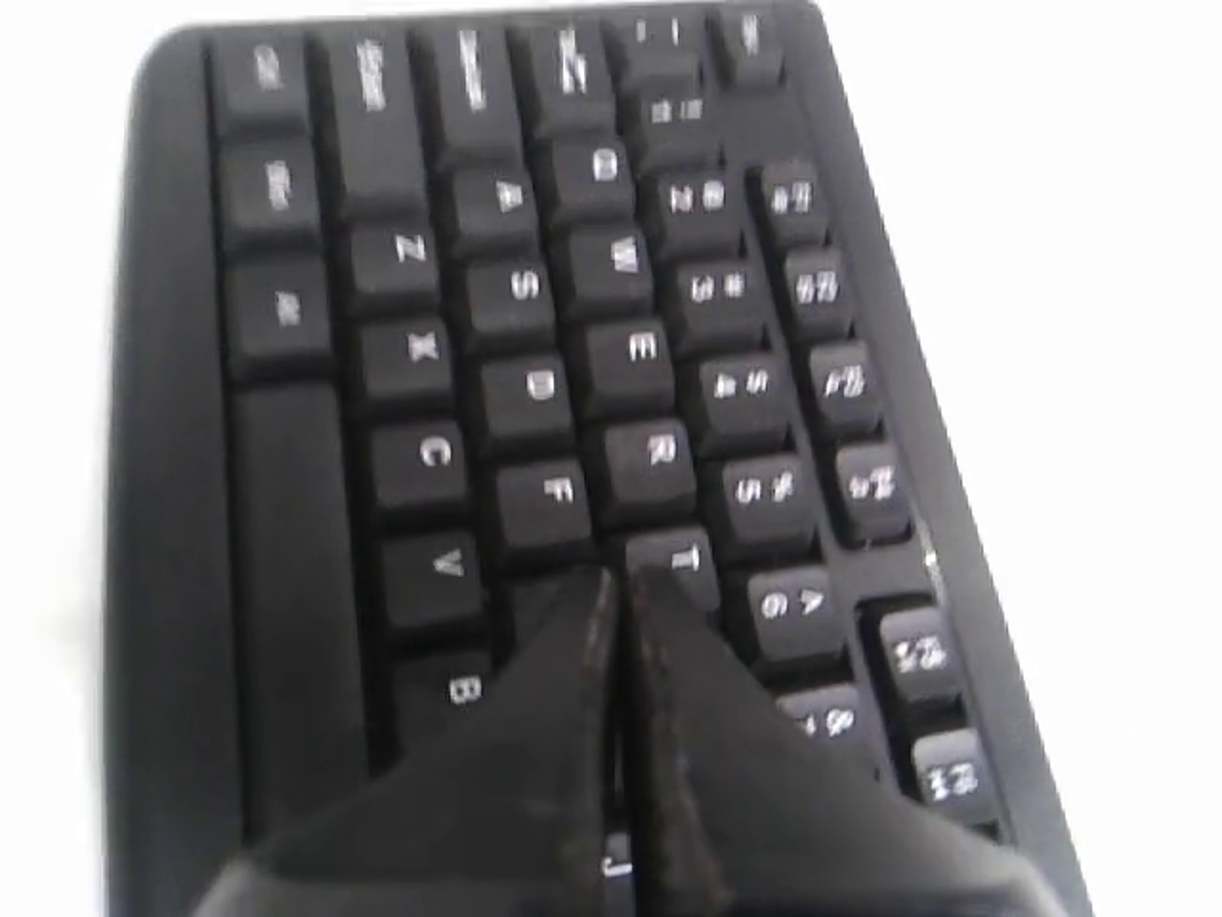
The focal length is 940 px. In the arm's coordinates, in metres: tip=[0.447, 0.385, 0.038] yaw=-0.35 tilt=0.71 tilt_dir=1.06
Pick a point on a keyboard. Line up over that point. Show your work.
Keyboard: pixel (503, 300)
Going straight down, the gripper lands at: (592, 695)
Offset right in the picture ≈ -0.017 m
Offset up in the picture ≈ 0.066 m
Picture right, in the arm's axes = (cos(yaw), sin(yaw)) = (cos(-0.35), sin(-0.35)) = (0.939, -0.343)
Picture up, in the arm's axes = (-sin(yaw), cos(yaw)) = (0.343, 0.939)
Move = offset right · picture right + offset up · picture up = -0.017 · (0.939, -0.343) + 0.066 · (0.343, 0.939) = (0.007, 0.068) m
Target = tip + move = (0.447, 0.385) + (0.007, 0.068) = (0.454, 0.453) m
Length of the move = √(0.007² + 0.068²) = 0.068 m
Lined up before the move (within 0.02 m)? 0.068 ≥ 0.02, so no
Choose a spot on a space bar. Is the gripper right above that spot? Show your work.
Space bar: pixel (302, 705)
Going straight down, the gripper lands at: (592, 695)
Offset right in the picture ≈ -0.043 m
Offset up in the picture ≈ -0.002 m
Picture right, in the arm's axes = (cos(yaw), sin(yaw)) = (cos(-0.35), sin(-0.35)) = (0.939, -0.343)
Picture up, in the arm's axes = (-sin(yaw), cos(yaw)) = (0.343, 0.939)
Move = offset right · picture right + offset up · picture up = -0.043 · (0.939, -0.343) + (-0.002) · (0.343, 0.939) = (-0.041, 0.013) m
Target = tip + move = (0.447, 0.385) + (-0.041, 0.013) = (0.406, 0.398) m
Length of the move = √((-0.041)² + 0.013²) = 0.043 m
Lined up (within 0.02 m)? 0.043 ≥ 0.02, so no
